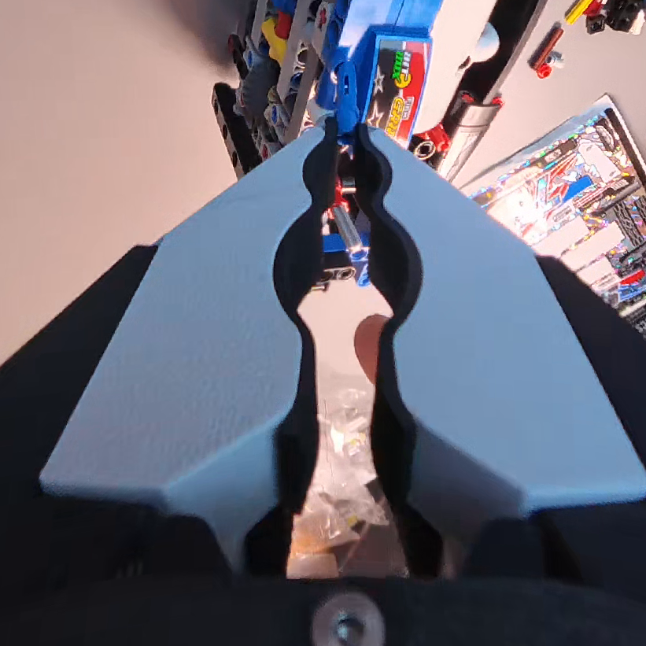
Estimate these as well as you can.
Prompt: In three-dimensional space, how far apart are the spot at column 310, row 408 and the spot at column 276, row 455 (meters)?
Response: 0.007

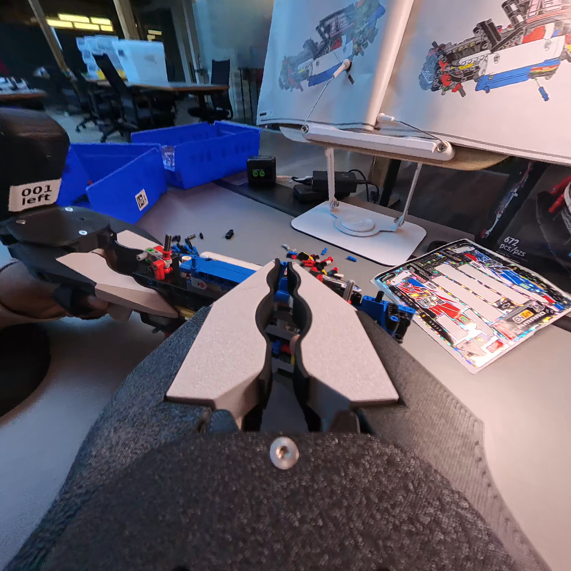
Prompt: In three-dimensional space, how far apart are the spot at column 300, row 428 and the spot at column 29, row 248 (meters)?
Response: 0.269

